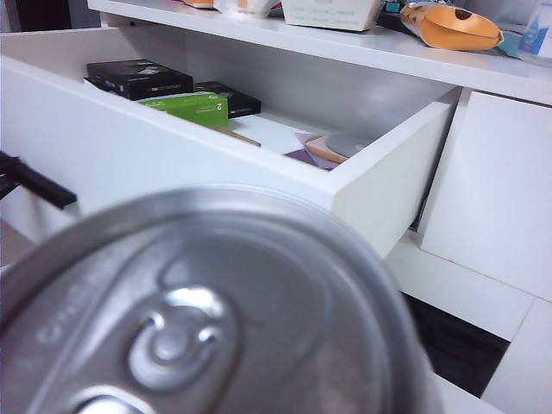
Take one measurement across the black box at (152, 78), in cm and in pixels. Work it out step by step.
True size ≈ 14.0 cm
Edges: (91, 83), (190, 75)
Size in pixels = √((190 - 91)² + (83 - 75)²) = 99 px
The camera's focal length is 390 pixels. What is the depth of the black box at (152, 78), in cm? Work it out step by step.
Depth = focal length · true size / size in pixels = 390 · 14.0 / 99 = 55.2 cm
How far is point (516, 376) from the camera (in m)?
0.465
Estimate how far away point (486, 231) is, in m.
0.421
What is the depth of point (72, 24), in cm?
144.5
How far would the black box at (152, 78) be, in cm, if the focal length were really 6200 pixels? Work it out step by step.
Depth = focal length · true size / size in pixels = 6200 · 14.0 / 99 = 876.8 cm
